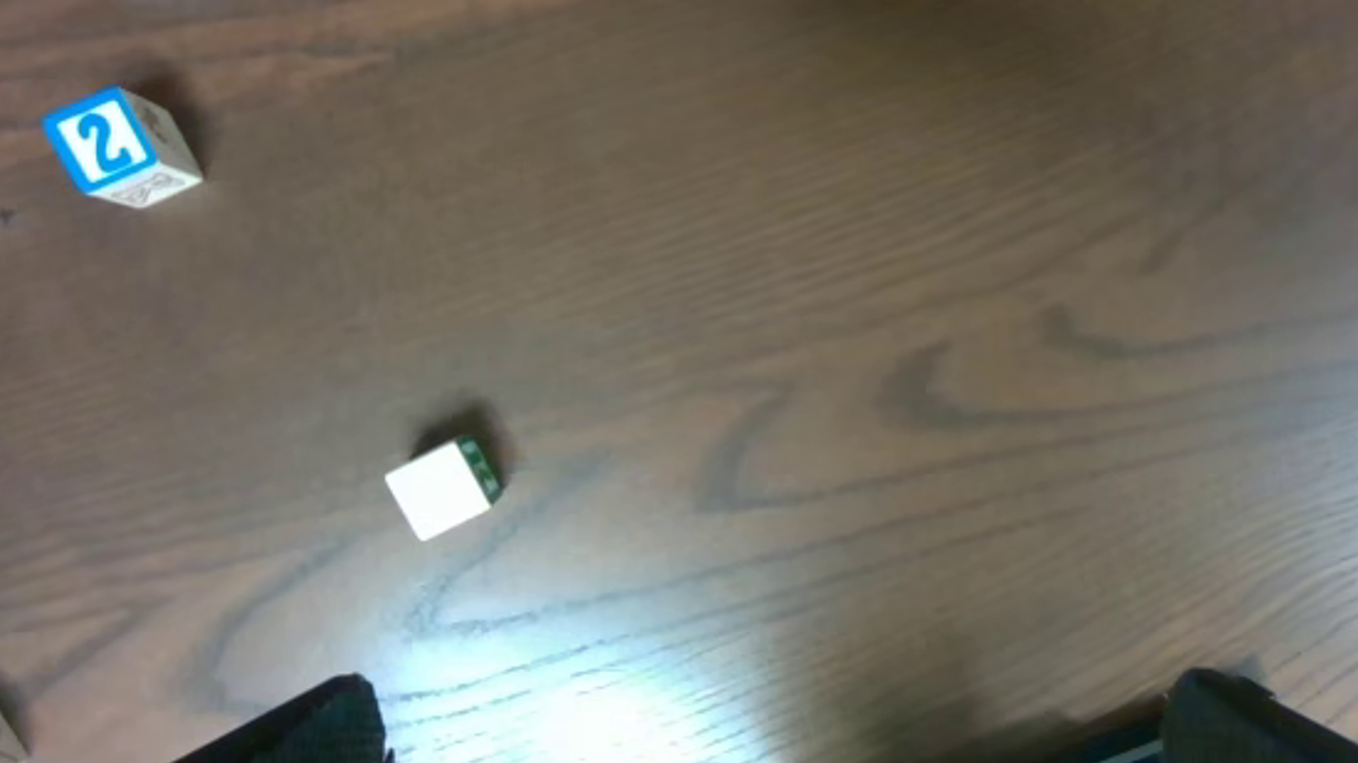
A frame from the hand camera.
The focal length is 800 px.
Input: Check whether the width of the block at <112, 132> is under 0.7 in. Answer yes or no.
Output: no
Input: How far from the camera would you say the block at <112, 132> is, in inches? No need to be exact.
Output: Around 11 in.
